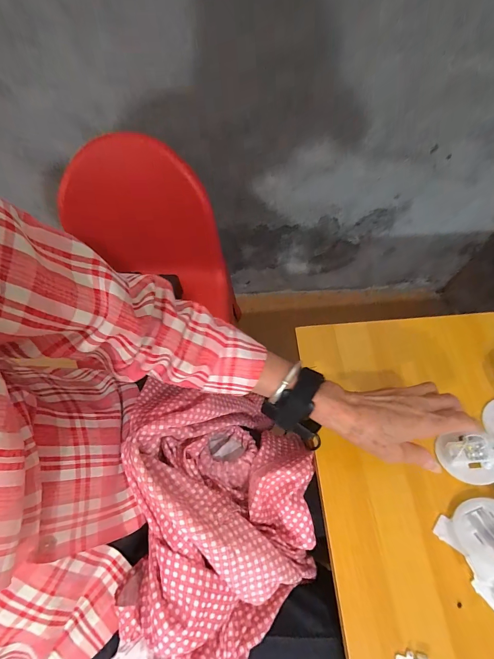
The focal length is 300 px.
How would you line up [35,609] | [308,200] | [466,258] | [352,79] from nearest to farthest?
[35,609] < [352,79] < [308,200] < [466,258]

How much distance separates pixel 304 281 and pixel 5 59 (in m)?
0.828

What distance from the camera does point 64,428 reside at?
28.8cm

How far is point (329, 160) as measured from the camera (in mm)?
749

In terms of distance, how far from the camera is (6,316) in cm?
18.6

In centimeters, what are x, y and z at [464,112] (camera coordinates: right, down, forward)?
(42.5, -40.7, 68.6)

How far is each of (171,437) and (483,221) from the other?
95.9 centimetres

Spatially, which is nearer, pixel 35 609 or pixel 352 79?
pixel 35 609

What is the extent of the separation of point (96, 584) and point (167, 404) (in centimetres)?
20.4

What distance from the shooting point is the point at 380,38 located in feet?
1.892

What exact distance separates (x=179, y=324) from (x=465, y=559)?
1.237ft

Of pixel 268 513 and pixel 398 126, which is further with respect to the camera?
pixel 398 126

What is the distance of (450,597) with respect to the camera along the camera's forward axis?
10.59 inches

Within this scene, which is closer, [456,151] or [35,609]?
[35,609]

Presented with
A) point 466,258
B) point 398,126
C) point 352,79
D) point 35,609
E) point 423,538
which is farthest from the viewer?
point 466,258

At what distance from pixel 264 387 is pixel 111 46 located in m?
0.582

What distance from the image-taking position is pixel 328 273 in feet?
3.394

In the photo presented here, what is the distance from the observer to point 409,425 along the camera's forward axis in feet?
0.926

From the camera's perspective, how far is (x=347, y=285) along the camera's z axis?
1078 millimetres

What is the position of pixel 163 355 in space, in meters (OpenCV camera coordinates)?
(-0.084, 0.032, 0.294)

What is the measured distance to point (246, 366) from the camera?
0.978 feet

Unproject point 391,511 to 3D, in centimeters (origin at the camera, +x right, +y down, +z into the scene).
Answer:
(16.8, 21.8, 32.6)

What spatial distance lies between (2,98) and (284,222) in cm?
62.0
